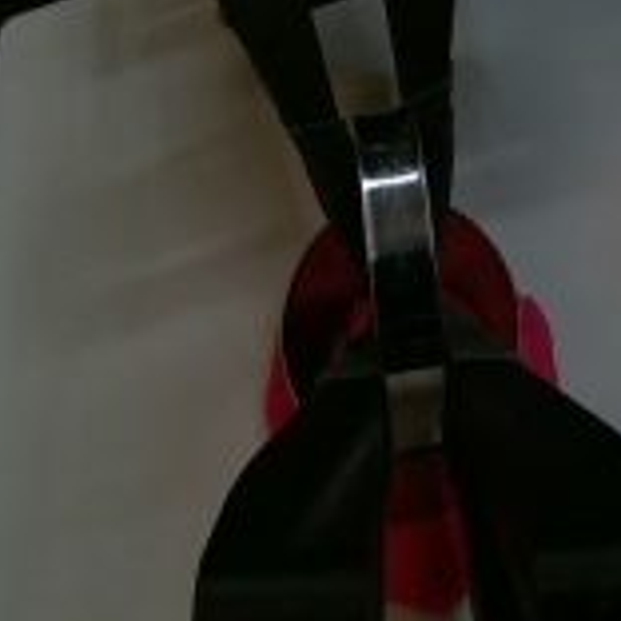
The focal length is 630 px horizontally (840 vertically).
Along the viewing direction, how far away is pixel (619, 348)? Measure in inches. A rough figure will do.
Answer:
6
Next, the distance between pixel (547, 232) and pixel (551, 33). Measure in inches. A rough figure will do.
Answer:
2
From where this photo was taken, how far away is pixel (547, 232)? Measure in inches. A rough figure will do.
Answer:
7
Along the viewing direction, how far away is pixel (563, 25)? Measure in inches. A rough figure will do.
Answer:
8
Now determine: pixel (495, 165) or pixel (603, 376), which is farther from the camera?
Answer:
pixel (495, 165)
What depth would a depth sensor at the camera report for pixel (551, 33)? Measure in inches. A rough figure will do.
Answer:
8
Quick check: how far is pixel (603, 376) from pixel (495, 165)? Measure in inches. A rough figure will do.
Answer:
2
Please verify whether the lens is less than 10 inches from pixel (559, 165).
Answer:
Yes.
